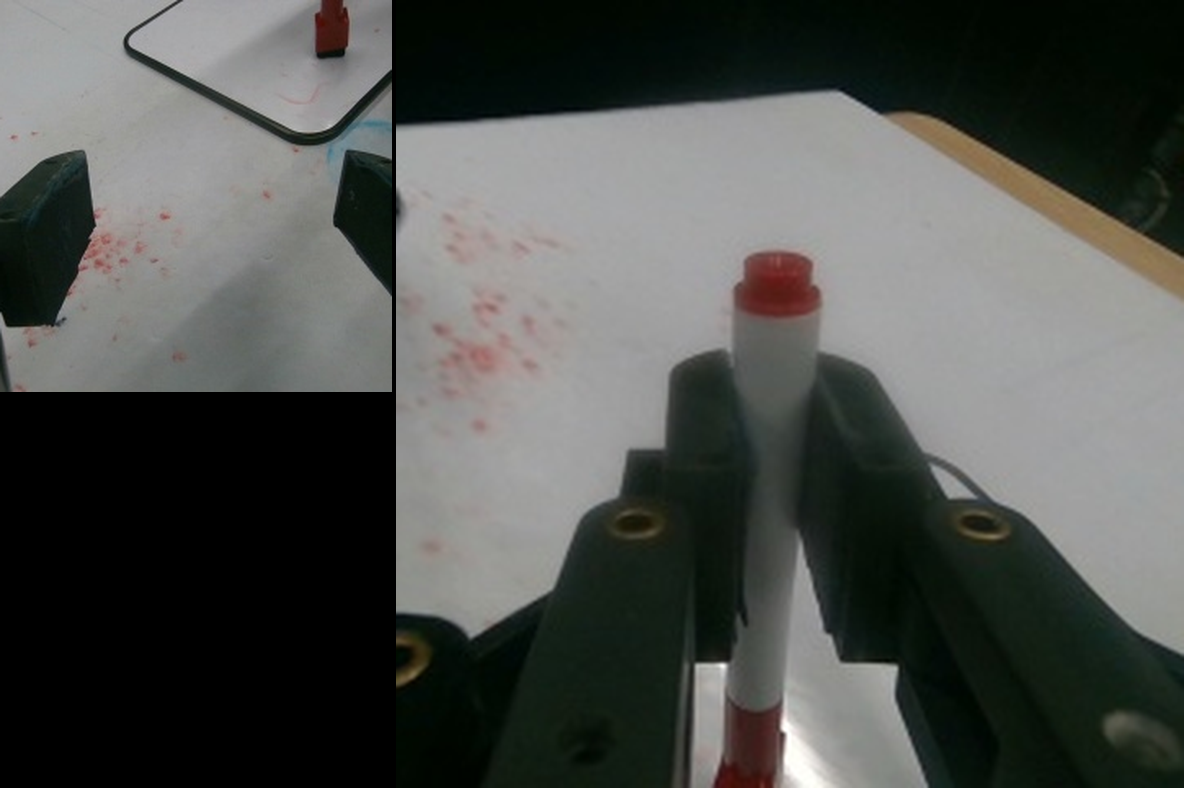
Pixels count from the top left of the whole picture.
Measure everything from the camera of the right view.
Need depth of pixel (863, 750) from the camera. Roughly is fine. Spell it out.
Sixteen centimetres.
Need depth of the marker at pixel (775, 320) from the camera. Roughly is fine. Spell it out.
Nine centimetres.
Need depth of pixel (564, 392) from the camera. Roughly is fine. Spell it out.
Twenty-three centimetres.
